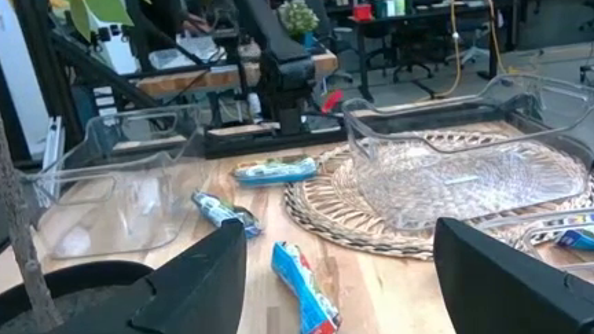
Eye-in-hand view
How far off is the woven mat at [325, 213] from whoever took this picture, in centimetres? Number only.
51.8
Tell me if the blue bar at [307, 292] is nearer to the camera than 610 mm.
Yes
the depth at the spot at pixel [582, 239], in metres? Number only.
0.386
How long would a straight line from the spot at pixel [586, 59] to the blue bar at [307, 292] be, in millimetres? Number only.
5582
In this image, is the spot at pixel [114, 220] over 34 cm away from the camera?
Yes
